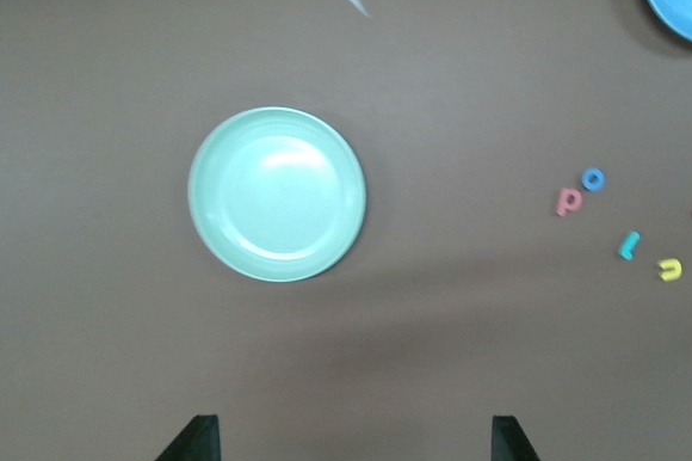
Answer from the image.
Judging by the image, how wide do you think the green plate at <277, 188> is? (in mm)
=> 200
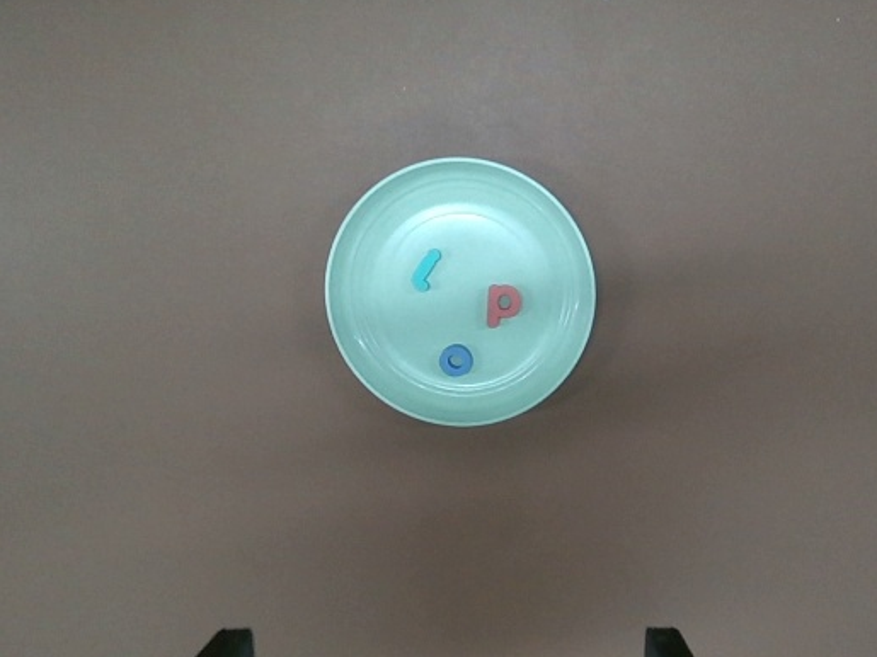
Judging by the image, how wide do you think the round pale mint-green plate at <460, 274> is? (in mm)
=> 197
